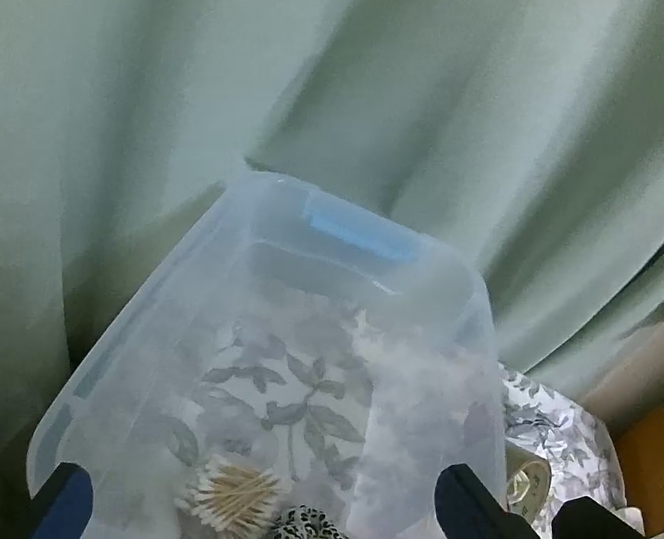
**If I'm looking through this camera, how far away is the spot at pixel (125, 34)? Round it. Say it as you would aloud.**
Nine inches.

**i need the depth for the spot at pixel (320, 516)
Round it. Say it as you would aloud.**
Eleven inches.

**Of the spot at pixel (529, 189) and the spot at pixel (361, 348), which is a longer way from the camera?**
The spot at pixel (361, 348).

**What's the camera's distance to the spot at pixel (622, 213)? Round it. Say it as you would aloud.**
Fifteen inches.

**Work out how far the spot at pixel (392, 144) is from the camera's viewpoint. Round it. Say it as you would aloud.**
Sixteen inches.

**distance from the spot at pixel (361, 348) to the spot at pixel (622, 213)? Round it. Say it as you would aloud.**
Thirteen inches.

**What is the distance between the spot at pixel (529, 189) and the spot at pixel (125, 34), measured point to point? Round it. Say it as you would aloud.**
Fourteen inches.

